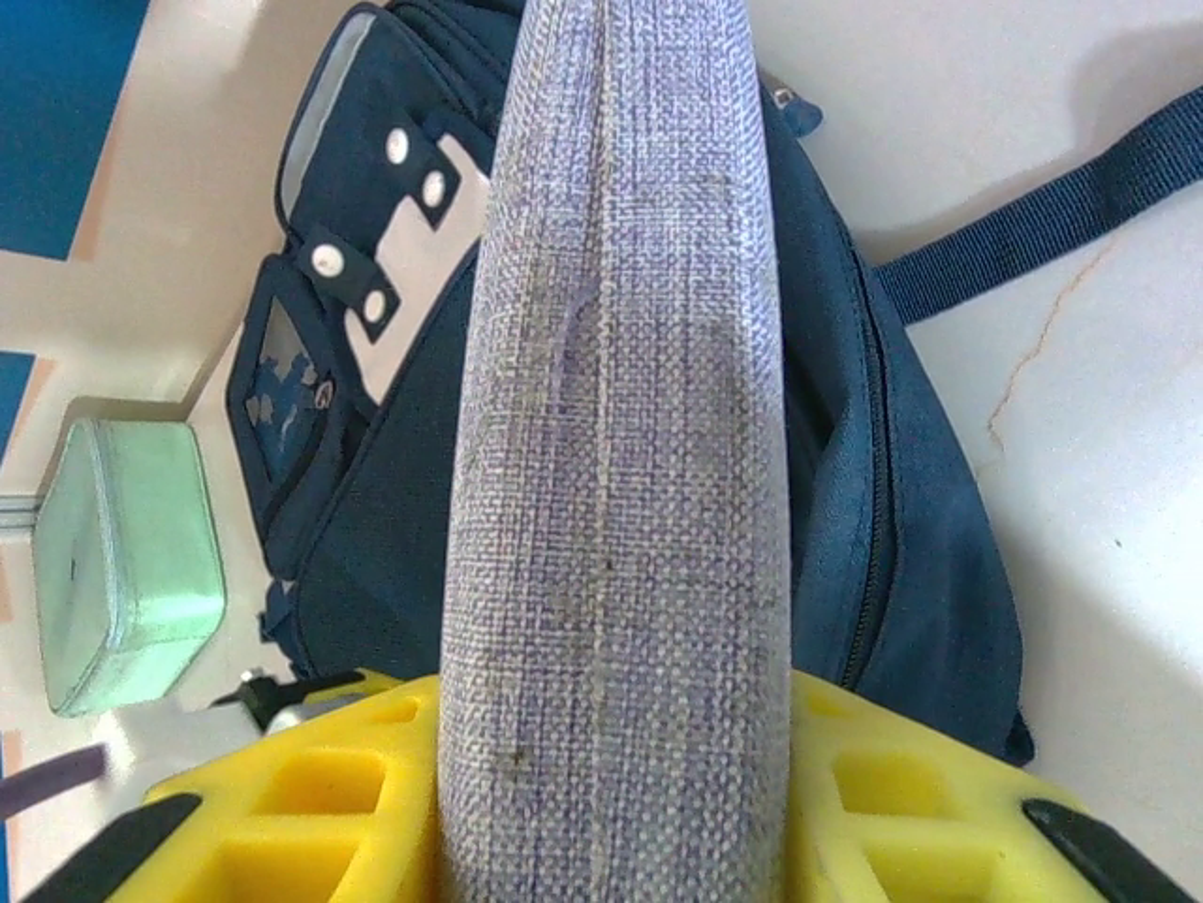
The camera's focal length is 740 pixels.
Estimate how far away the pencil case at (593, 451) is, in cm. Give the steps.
Actual size ≈ 3.1 cm
Edge pixels: (457, 451), (784, 451)
Size in the image = 784 - 457 = 327 px
Depth = focal length · actual size / size in the image = 740 · 3.1 / 327 = 7.0 cm
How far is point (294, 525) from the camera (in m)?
0.370
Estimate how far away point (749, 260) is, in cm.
7.0
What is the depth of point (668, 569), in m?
0.063
